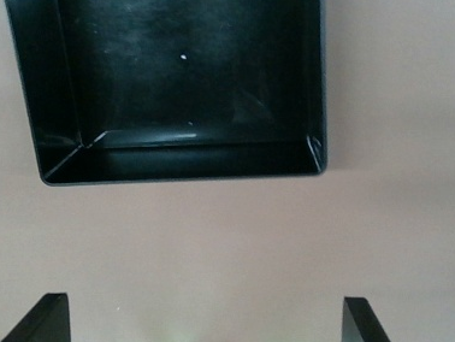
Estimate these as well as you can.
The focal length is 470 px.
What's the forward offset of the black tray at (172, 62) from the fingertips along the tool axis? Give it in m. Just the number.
0.429
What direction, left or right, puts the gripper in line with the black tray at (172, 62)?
left
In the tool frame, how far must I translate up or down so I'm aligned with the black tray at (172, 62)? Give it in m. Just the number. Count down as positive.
-0.106
